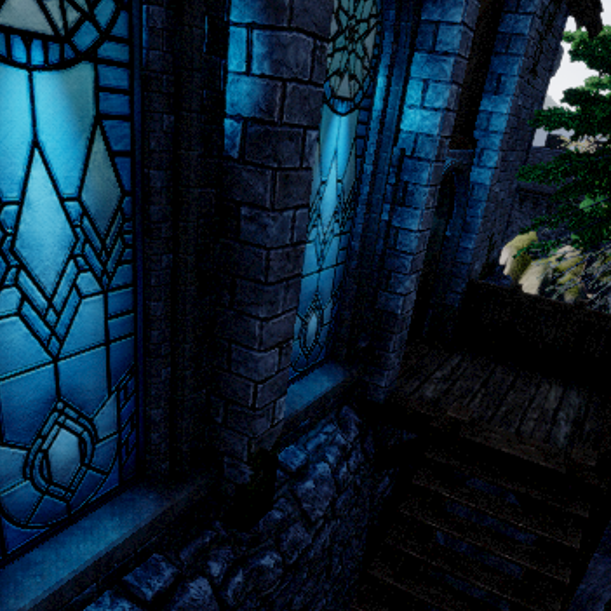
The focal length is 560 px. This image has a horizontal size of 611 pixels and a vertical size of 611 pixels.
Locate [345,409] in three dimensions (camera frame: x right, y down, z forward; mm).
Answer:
(510, 1351, 6901)

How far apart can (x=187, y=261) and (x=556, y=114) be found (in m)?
8.87

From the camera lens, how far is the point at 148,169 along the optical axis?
3297mm

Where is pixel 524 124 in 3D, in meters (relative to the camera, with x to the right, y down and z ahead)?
(4.45, -3.54, 11.88)

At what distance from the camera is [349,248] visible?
238 inches

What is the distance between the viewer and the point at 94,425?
11.1 feet

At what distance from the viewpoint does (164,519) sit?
384cm

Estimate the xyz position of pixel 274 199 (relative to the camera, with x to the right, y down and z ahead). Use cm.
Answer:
(-19, -63, 366)

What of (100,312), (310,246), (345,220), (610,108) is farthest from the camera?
(610,108)

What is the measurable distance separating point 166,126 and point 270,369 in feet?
5.71

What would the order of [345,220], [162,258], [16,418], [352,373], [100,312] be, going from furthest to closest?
[352,373] → [345,220] → [162,258] → [100,312] → [16,418]

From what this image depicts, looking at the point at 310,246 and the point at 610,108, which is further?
the point at 610,108

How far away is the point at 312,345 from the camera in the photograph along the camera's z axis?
5875mm

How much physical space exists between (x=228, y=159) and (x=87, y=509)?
2.43 metres

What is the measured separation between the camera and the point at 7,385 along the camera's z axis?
111 inches

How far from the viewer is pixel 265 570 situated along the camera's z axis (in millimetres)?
4659

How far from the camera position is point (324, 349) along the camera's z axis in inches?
243

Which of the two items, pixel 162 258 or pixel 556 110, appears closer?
pixel 162 258

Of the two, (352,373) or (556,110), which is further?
(556,110)

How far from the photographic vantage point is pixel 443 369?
8.37m

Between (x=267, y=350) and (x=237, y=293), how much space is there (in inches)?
17.7

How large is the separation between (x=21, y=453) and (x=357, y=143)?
4.03 m

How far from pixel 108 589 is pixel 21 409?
5.54 feet
